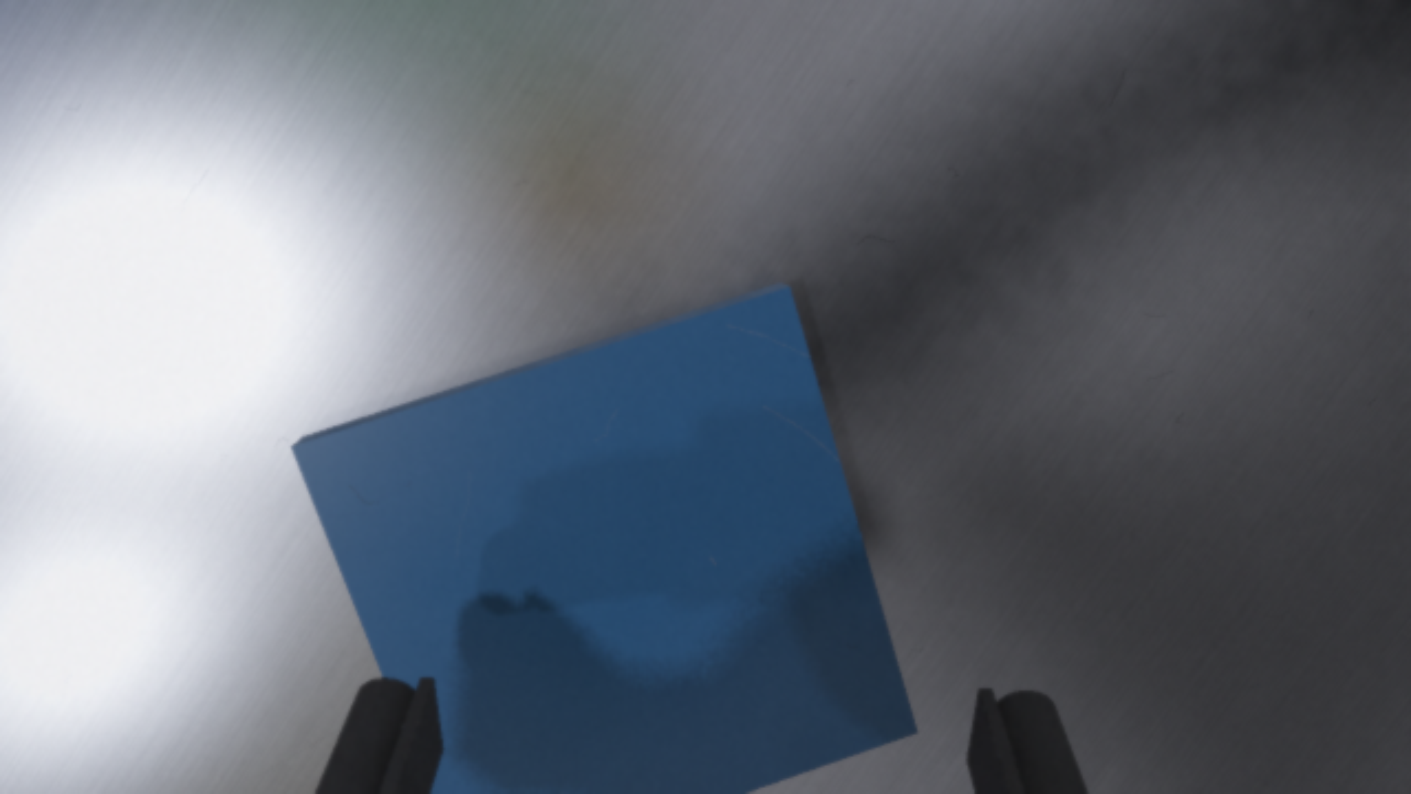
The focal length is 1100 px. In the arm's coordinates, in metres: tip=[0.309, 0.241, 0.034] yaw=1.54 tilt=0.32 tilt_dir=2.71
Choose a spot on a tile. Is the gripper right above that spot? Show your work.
Tile: at (620, 563)
Where the gripper would land: (682, 629)
Error right in the image ≈ -0.010 m
Error up in the image ≈ 0.012 m
Image right, in the arm's axes = (cos(yaw), sin(yaw)) = (cos(1.54), sin(1.54)) = (0.031, 1.000)
Image up, in the arm's axes = (-sin(yaw), cos(yaw)) = (-1.000, 0.031)
Move = error right × image right + error up × image up = -0.010 × (0.031, 1.000) + 0.012 × (-1.000, 0.031) = (-0.012, -0.010) m
Target = tip + move = (0.309, 0.241) + (-0.012, -0.010) = (0.297, 0.231) m
Distance to move = √((-0.012)² + (-0.010)²) = 0.016 m
Lined up (within 0.02 m)? 0.016 < 0.02, so yes
